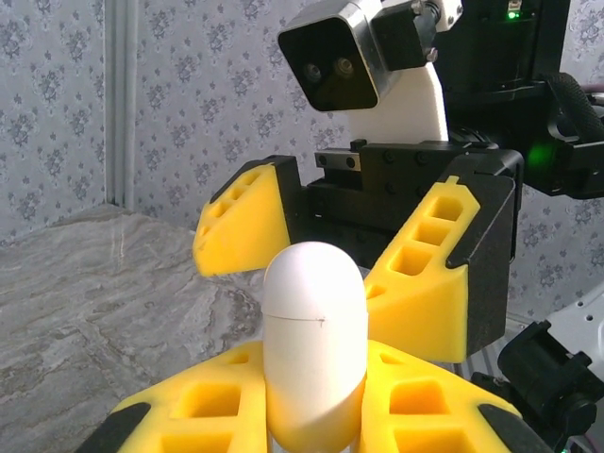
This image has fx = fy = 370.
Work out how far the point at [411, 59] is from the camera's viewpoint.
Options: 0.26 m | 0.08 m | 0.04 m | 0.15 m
0.15 m
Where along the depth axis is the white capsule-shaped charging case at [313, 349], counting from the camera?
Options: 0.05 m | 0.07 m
0.07 m
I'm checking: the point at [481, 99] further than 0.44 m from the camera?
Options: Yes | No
No
